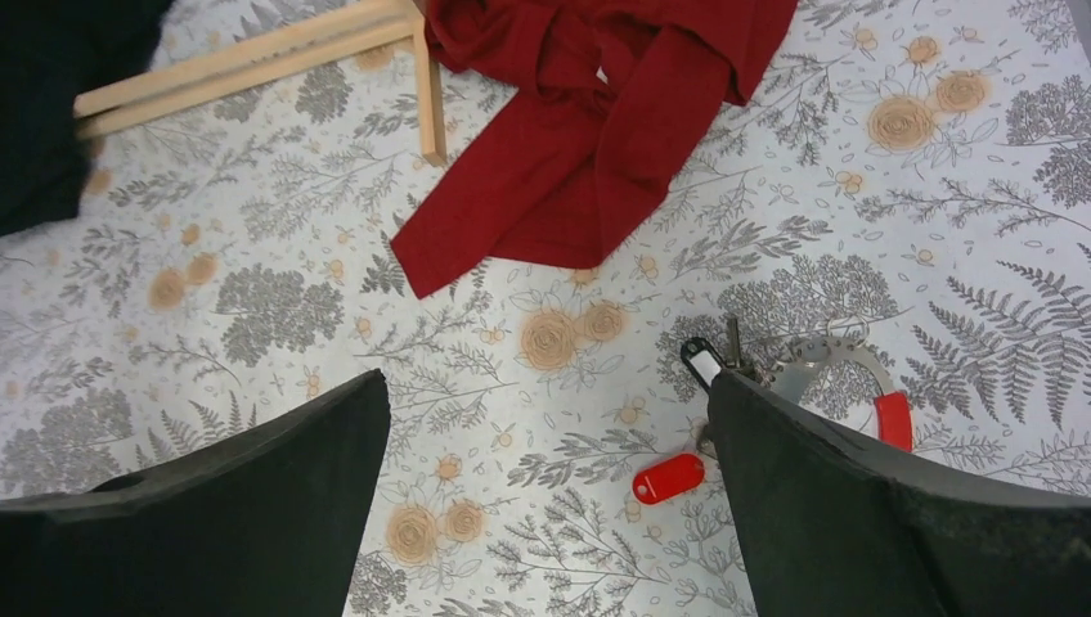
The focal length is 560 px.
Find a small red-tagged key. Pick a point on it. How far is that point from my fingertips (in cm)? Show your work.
Where the fingertips would meet: pixel (547, 383), depth ~ 14.9 cm
Small red-tagged key: pixel (668, 478), depth ~ 35.8 cm
Ahead = object depth - fingertip depth = 35.8 - 14.9 = 20.9 cm
Right of the fingertips ~ 7.7 cm
Down from the fingertips ~ 8.7 cm
Distance = sqrt(ahead**2 + right**2 + down**2) = sqrt(20.9**2 + 7.7**2 + 8.7**2) = 23.9 cm
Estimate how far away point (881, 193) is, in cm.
36.5
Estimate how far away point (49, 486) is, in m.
0.495
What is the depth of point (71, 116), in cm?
52.5
